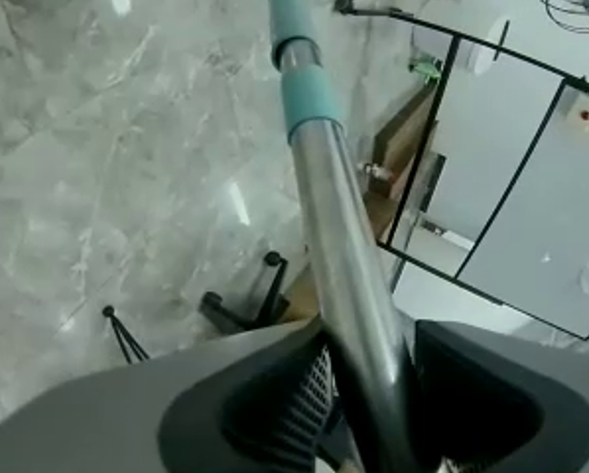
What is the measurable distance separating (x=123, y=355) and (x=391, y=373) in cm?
107.2

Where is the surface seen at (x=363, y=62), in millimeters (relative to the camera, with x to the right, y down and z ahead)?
(287, -803, 1194)

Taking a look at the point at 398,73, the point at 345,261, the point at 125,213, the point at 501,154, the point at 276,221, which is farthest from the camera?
the point at 501,154

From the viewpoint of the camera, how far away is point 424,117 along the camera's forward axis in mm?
2110

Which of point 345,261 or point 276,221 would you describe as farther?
point 276,221

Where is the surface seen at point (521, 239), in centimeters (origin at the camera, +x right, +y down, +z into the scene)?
(106.3, 5.3, 115.9)

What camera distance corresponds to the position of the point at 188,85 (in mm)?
650

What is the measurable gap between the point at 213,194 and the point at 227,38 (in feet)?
1.47

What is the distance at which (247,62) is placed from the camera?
0.74 metres

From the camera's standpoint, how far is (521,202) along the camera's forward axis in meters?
1.06

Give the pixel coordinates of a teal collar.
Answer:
(306,93)

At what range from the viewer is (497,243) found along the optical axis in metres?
1.26

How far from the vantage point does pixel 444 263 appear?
12.270 feet

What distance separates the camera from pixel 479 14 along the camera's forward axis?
3.833ft

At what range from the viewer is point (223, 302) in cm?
129.5

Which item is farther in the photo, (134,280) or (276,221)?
(276,221)

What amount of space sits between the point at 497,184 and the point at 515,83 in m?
1.04

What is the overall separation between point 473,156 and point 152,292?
2.71 m
